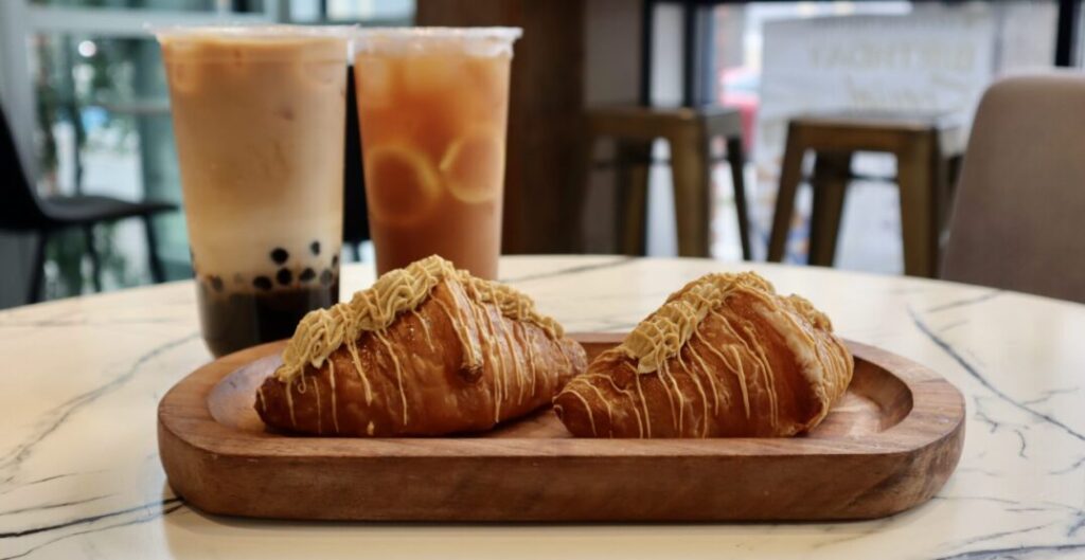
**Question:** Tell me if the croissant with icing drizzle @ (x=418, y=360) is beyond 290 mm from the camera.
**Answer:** yes

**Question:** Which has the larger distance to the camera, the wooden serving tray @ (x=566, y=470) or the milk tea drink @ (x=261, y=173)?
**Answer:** the milk tea drink

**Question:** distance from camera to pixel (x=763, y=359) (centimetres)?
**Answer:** 69.6 cm

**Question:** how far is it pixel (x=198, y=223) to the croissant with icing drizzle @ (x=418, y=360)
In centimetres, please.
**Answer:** 22.4 cm

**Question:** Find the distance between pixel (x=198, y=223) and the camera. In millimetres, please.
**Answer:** 876 mm

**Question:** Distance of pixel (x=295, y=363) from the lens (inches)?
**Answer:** 27.7 in

